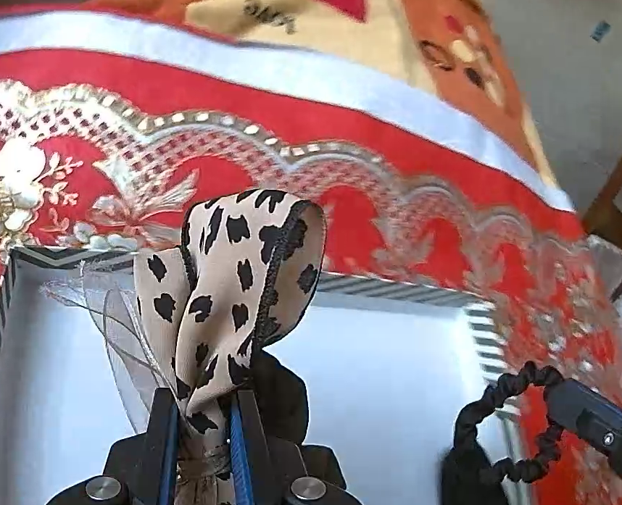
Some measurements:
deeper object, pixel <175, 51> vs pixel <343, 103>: pixel <343, 103>
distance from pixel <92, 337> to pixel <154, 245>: 77 mm
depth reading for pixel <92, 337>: 218 mm
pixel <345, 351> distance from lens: 289 mm
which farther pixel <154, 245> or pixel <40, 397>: pixel <154, 245>
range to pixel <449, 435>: 291 mm
